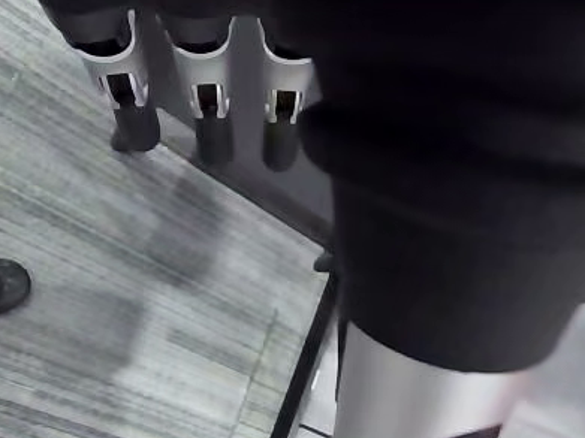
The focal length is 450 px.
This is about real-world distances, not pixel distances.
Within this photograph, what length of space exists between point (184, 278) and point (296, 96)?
0.58 metres

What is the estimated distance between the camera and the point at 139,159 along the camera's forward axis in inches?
26.07

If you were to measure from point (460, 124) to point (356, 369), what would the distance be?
0.04 metres

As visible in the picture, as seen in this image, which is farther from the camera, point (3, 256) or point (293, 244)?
point (293, 244)

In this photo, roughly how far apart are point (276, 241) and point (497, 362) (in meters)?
0.72

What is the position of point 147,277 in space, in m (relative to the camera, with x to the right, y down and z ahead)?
(-0.209, 0.085, 0.649)

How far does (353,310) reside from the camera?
0.07 meters

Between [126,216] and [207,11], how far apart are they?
0.60 m

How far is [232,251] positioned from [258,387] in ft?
0.73

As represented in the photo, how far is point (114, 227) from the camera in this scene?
0.63m

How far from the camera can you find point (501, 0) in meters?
0.04

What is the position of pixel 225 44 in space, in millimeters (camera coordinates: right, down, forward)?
(-21, -54, 139)

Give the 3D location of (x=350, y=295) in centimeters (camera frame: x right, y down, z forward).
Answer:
(0.9, 1.1, 6.5)

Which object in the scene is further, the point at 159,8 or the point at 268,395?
the point at 268,395

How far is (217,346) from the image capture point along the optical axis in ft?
2.28

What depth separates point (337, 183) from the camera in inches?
2.48

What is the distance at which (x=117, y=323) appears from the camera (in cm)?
61.9

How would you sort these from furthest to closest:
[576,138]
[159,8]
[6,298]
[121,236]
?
[121,236] → [6,298] → [159,8] → [576,138]

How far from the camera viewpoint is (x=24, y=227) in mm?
573

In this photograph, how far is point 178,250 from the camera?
26.73 inches

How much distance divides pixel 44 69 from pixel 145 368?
0.43 meters

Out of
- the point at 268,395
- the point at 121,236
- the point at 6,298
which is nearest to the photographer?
the point at 6,298

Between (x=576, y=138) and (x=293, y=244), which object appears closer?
(x=576, y=138)
